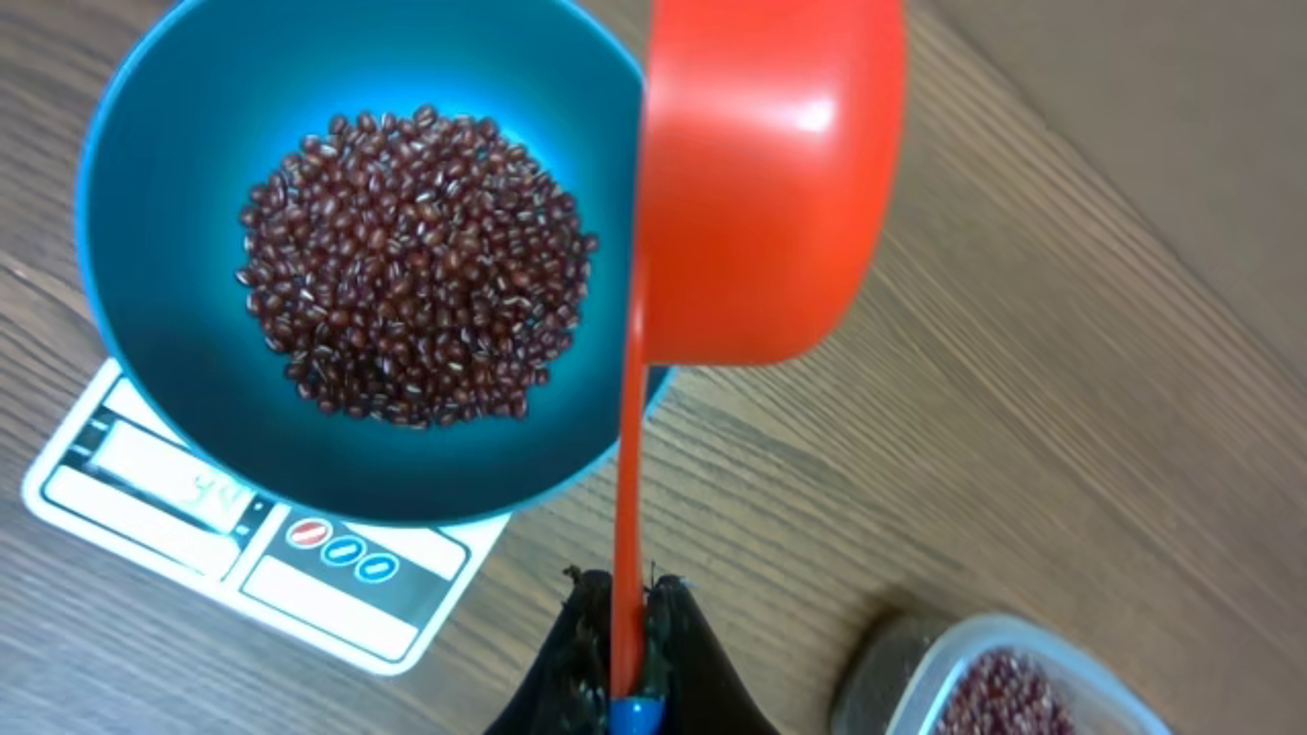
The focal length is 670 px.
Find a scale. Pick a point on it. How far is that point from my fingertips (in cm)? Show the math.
Where the fingertips would meet: at (646, 609), depth ≈ 9.5 cm
Scale: at (356, 584), depth ≈ 25.7 cm
Forward = object depth − fingertip depth = 25.7 − 9.5 = 16.2 cm
Right of the fingertips ≈ -11.3 cm
Down from the fingertips ≈ 5.1 cm
Straight-line distance = √(forward² + right² + down²) = √(16.2² + (-11.3)² + 5.1²) = 20.4 cm
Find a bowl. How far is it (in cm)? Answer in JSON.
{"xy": [241, 72], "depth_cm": 19.9}
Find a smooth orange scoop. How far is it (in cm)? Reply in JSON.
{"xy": [779, 72], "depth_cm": 8.4}
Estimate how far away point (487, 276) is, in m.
0.242
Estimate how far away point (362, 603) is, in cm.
25.8
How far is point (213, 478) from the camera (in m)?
0.243
